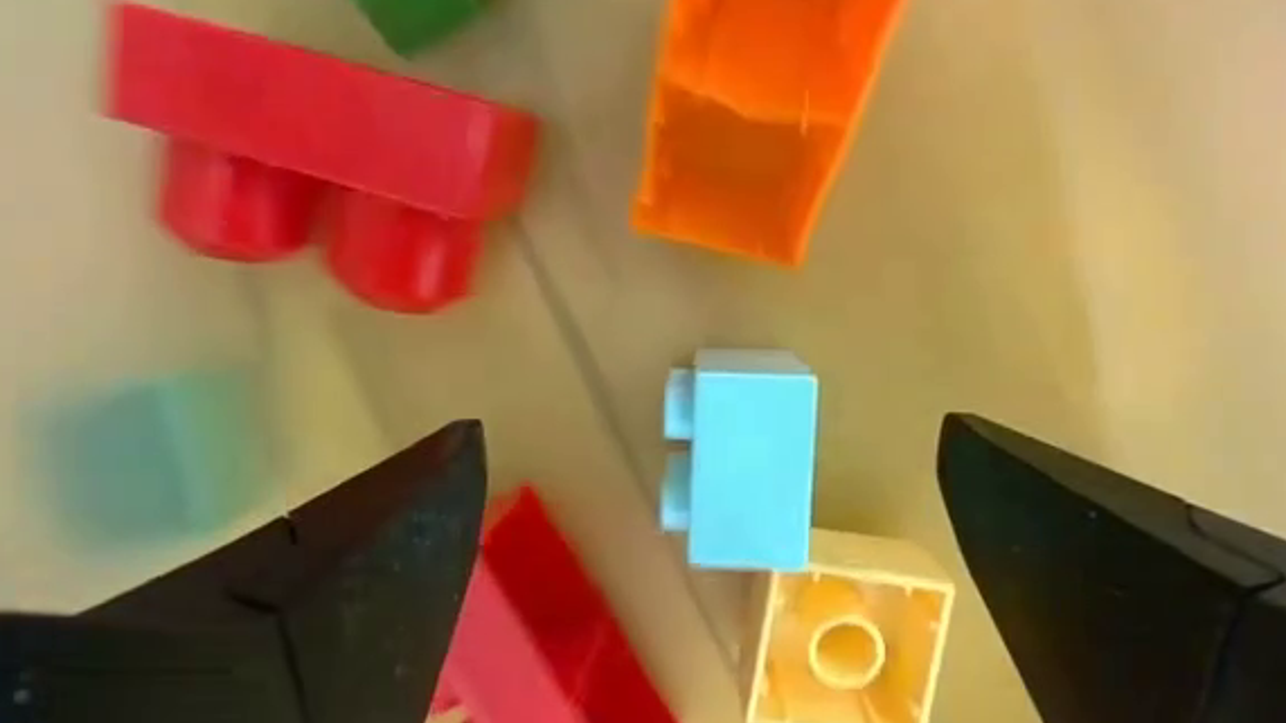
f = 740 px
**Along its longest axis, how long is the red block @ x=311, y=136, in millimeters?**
62 mm

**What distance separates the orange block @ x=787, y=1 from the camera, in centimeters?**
10.3 cm

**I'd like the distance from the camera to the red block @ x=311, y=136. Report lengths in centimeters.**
11.3 cm

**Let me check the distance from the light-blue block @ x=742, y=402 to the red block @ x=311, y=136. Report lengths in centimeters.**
7.8 cm

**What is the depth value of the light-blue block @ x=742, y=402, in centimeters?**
11.2 cm

